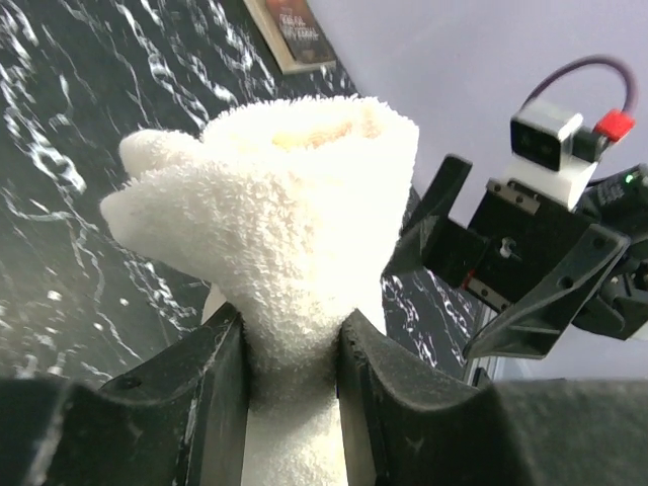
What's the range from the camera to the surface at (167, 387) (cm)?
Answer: 7.1 cm
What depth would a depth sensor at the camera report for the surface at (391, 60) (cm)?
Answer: 75.2 cm
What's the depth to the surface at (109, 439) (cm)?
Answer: 4.6 cm
